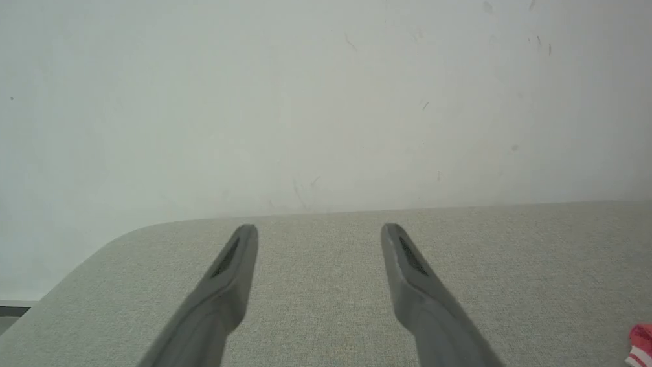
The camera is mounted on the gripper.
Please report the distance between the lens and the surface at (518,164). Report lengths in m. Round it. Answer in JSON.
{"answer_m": 0.55}

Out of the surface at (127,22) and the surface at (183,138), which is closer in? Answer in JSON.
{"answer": "surface at (127,22)"}

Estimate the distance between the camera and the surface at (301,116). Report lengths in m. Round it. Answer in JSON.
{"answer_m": 0.56}

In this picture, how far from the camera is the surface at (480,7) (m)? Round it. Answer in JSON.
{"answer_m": 0.45}

